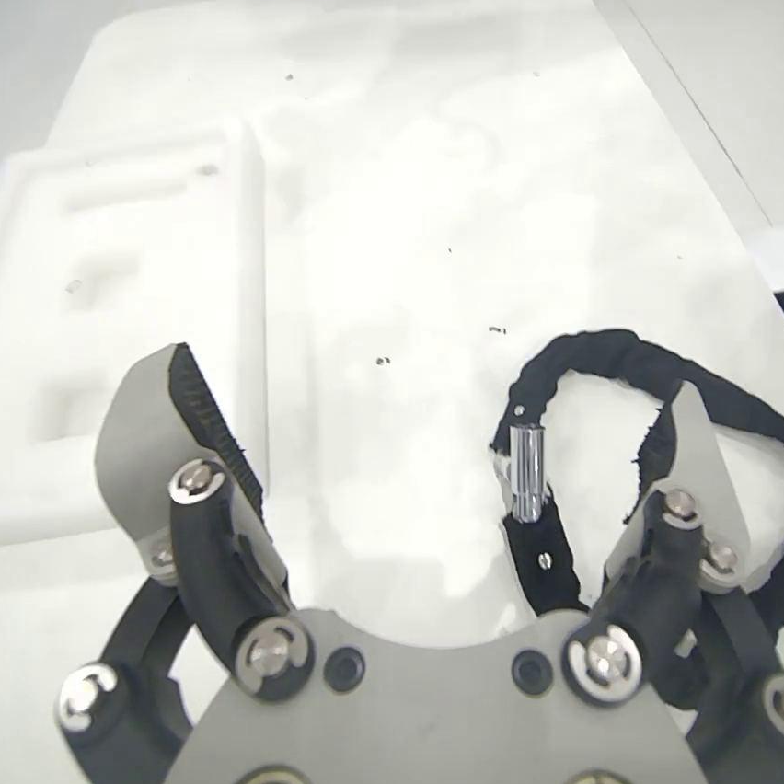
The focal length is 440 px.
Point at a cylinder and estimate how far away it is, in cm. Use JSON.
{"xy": [529, 473], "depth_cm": 22.4}
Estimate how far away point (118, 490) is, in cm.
8.1
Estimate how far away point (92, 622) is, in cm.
21.6
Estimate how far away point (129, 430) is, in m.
0.084
